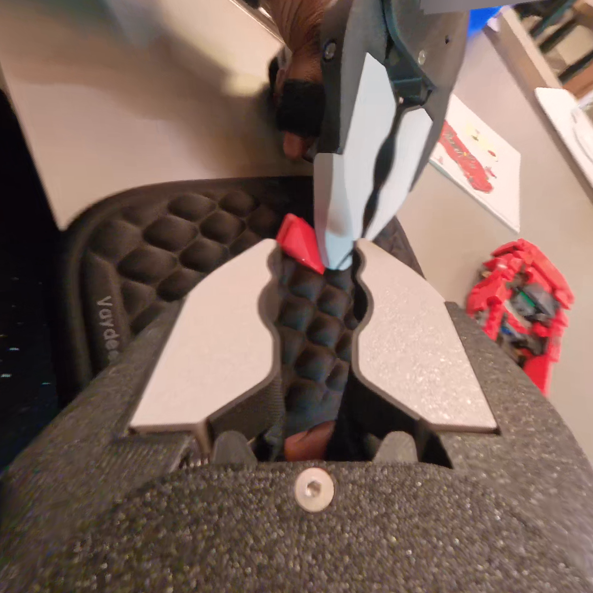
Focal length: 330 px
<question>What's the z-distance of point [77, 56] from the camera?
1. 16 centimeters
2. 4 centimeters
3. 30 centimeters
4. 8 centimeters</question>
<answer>1</answer>
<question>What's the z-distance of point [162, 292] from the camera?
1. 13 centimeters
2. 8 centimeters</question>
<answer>1</answer>
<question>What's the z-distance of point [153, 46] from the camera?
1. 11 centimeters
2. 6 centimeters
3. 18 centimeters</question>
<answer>3</answer>
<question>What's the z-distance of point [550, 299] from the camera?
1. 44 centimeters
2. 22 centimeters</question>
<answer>2</answer>
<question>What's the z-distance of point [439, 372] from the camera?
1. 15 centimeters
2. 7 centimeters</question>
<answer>2</answer>
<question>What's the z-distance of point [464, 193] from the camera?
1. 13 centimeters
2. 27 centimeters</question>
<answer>2</answer>
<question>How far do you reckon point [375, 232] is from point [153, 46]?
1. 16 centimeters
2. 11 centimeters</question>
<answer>1</answer>
